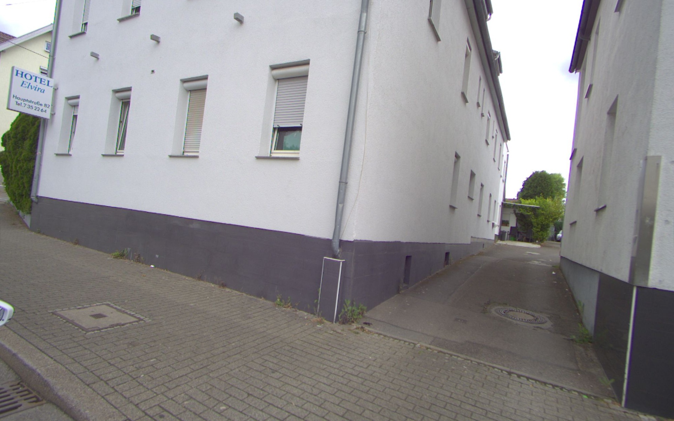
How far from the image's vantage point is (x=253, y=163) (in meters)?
5.53

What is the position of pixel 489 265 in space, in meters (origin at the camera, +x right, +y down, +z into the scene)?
(4.72, 1.36, 10.86)

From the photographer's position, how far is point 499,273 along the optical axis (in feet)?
31.2

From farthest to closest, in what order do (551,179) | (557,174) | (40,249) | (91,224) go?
(557,174) > (551,179) > (91,224) > (40,249)

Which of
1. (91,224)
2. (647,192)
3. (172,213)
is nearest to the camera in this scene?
(647,192)

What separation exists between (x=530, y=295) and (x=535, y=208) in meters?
19.3

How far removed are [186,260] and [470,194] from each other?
10.0 m

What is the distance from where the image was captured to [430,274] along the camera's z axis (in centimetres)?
808

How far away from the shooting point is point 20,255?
20.9 feet

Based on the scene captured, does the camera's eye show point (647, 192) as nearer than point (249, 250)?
Yes

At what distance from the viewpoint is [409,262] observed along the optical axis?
679 centimetres

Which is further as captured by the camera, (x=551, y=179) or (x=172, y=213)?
(x=551, y=179)

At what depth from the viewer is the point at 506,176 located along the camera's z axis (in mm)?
24390

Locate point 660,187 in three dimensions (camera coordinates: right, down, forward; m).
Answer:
(2.77, -0.26, 2.98)

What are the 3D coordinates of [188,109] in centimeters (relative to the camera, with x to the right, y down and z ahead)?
(-291, -206, 672)

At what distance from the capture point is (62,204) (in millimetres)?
8531

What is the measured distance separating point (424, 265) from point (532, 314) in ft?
7.34

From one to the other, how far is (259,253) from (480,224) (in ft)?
38.4

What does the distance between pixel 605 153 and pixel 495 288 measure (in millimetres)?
3377

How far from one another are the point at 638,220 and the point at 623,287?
711 mm

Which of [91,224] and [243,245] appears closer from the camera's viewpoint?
[243,245]

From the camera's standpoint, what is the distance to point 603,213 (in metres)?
4.98

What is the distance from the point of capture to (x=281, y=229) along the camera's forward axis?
5.19 metres
